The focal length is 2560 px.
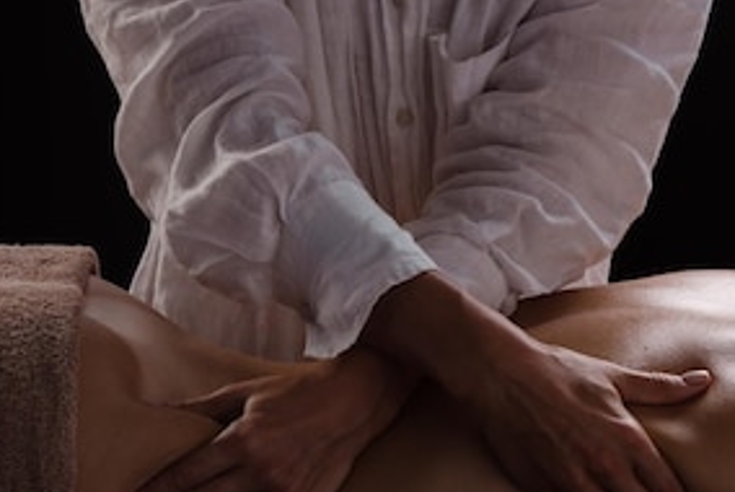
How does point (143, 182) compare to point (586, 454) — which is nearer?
point (586, 454)

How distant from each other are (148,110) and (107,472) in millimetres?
464

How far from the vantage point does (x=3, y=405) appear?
2.12 m

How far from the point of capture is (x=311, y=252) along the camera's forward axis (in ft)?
7.59

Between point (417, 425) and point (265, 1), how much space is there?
476mm

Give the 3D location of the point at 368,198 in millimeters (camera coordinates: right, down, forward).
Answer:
(1, -44, 2352)

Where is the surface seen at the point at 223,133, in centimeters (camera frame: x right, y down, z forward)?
(-13, -11, 239)

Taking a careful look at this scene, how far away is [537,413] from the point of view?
2.15 m

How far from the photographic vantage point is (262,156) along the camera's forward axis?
92.6 inches

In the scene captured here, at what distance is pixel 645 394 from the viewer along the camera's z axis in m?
2.23

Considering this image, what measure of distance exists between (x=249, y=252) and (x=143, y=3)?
0.29m

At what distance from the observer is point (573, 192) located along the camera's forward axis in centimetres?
246

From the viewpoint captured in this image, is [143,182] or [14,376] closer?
[14,376]

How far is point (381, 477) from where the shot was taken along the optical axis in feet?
7.20

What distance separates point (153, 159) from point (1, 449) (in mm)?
510

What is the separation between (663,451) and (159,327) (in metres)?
0.46

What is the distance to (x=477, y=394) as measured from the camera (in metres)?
2.18

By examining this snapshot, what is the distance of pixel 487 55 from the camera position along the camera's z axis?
8.29 feet

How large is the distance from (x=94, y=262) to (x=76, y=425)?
253 millimetres

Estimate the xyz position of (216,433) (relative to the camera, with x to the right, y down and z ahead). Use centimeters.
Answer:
(-13, 16, 222)
